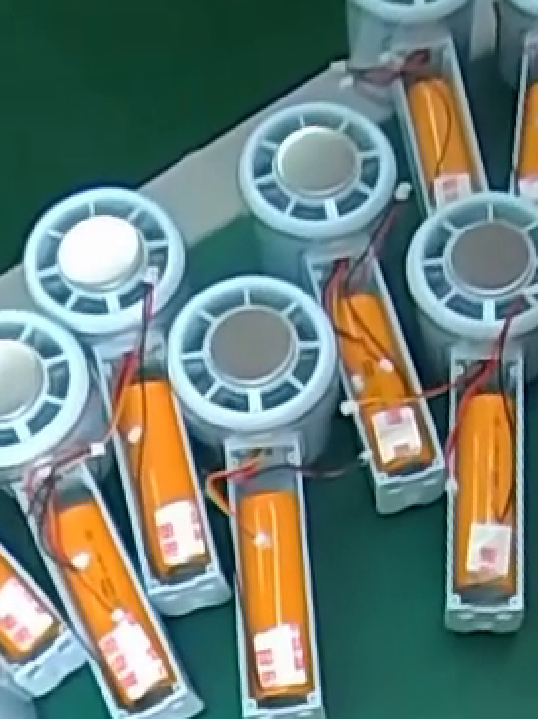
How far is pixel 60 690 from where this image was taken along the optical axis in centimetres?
40.4

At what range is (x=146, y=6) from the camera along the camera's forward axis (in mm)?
819

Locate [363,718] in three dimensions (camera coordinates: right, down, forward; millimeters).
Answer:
(32, 125, 390)

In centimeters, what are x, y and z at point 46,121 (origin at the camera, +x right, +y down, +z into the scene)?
(-15.5, -16.4, 88.2)

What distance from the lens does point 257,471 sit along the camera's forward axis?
406 mm

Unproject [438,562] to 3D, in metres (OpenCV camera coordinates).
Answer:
(0.062, 0.074, 0.418)

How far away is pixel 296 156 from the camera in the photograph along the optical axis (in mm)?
453

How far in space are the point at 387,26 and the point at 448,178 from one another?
0.072 meters

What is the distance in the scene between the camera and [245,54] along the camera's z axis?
2.976 ft

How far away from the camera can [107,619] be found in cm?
38.5

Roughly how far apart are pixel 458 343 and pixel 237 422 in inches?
3.33

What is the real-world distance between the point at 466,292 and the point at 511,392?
0.039 m

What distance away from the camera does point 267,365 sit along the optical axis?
0.411 meters

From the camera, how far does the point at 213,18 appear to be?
0.864 metres

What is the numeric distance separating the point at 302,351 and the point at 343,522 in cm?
6.6

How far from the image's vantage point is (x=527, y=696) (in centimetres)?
38.7
